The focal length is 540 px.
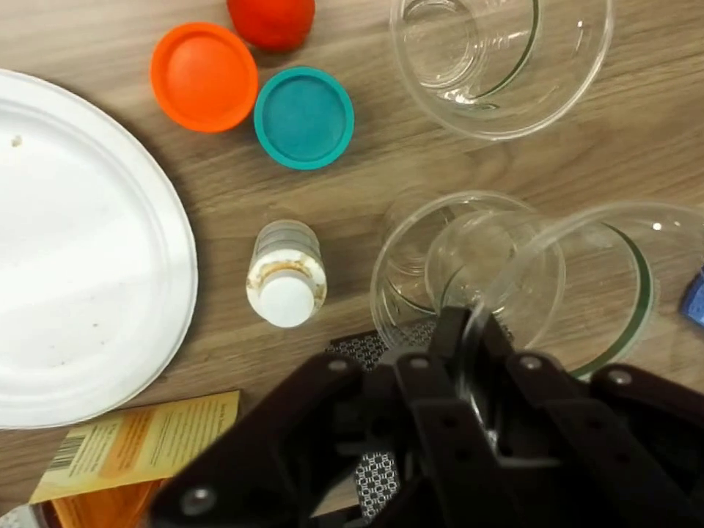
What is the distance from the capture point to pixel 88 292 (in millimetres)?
344

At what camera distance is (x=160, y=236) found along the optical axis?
326 millimetres

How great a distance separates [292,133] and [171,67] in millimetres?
65

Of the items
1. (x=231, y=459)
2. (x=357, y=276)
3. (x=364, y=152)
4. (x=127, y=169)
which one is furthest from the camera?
(x=357, y=276)

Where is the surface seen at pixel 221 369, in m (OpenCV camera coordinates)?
(-0.090, 0.073, 0.373)

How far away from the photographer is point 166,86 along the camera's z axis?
26.4cm

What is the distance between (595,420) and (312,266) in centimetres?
19.4

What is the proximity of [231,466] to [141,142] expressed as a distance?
27.2 centimetres

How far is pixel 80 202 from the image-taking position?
1.070 ft

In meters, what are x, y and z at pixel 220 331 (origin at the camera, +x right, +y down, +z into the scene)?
(-0.089, 0.045, 0.364)

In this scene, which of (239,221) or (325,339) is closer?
(239,221)

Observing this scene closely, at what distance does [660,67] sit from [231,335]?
0.328 m

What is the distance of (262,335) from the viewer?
368 mm

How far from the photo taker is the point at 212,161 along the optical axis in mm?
329

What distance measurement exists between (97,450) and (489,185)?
0.296 m

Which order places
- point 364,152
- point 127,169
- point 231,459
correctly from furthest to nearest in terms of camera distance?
point 364,152 → point 127,169 → point 231,459

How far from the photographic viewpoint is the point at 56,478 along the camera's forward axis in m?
0.310

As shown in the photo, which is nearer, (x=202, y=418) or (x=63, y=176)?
(x=63, y=176)

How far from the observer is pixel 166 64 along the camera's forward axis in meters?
0.262

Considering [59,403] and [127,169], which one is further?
[59,403]

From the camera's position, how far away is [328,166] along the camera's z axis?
33.7 centimetres

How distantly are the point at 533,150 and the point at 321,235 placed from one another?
0.148m

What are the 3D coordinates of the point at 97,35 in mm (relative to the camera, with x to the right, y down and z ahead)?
(-140, -126, 302)
